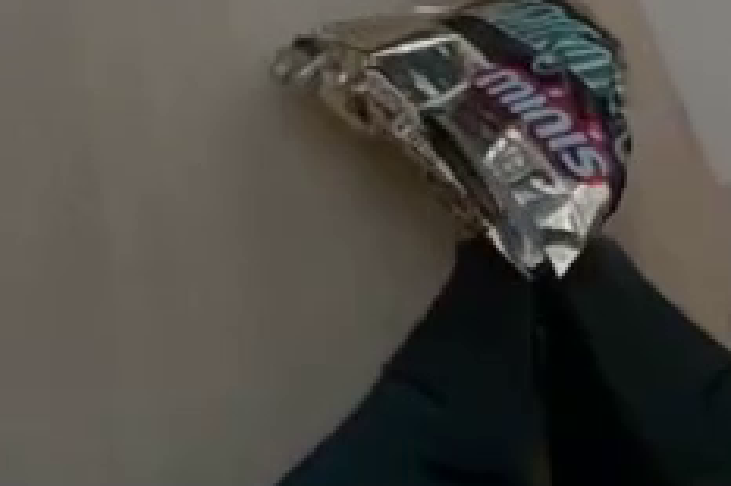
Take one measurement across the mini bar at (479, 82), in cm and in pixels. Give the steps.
Actual span ≈ 3.3 cm
Opposite edges: (395, 15), (620, 195)
Apparent span = √((620 − 395)² + (195 − 15)²) = 288 px
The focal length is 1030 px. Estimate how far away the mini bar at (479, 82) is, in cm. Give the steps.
Distance from the camera = focal length × actual span / apparent span = 1030 × 3.3 / 288 = 11.8 cm
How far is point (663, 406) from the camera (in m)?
0.069
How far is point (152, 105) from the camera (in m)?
0.119
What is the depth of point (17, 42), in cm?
12.2
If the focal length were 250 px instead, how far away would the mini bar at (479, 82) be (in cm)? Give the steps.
Distance from the camera = focal length × actual span / apparent span = 250 × 3.3 / 288 = 2.9 cm
